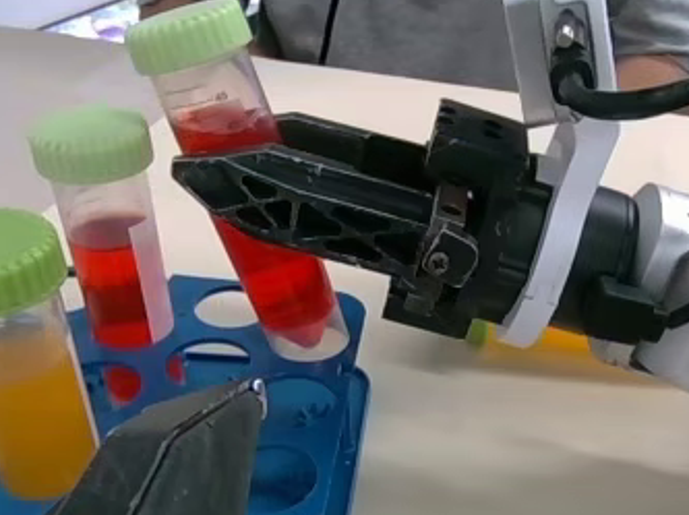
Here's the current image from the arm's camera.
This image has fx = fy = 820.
the green cap located at (x=94, y=145) aperture needed (cm): 3
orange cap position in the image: can't see any orange cap
